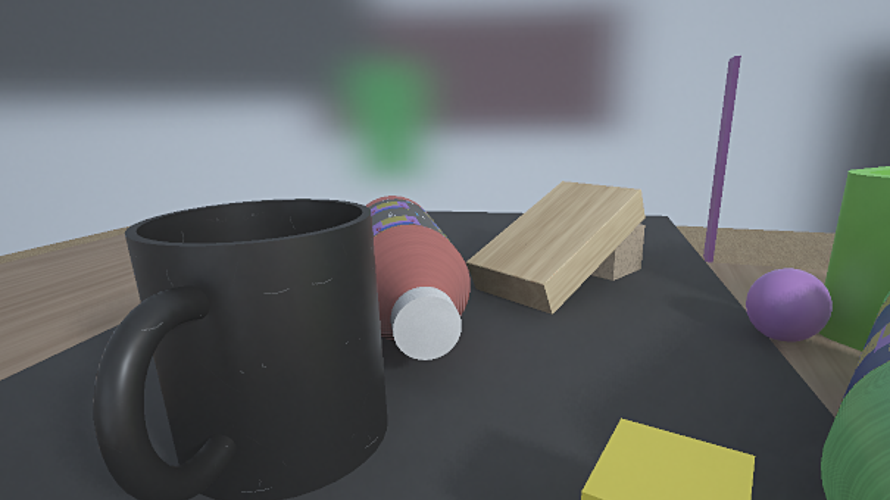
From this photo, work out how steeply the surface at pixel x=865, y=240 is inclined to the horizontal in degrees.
90

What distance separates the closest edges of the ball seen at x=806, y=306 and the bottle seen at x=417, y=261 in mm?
150

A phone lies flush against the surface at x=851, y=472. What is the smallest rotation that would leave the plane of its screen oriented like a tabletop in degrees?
83

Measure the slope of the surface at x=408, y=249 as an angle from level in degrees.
28

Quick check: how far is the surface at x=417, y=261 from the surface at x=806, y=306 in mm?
194

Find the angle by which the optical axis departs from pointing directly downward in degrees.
75

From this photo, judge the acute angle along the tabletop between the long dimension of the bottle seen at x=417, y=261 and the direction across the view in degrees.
80

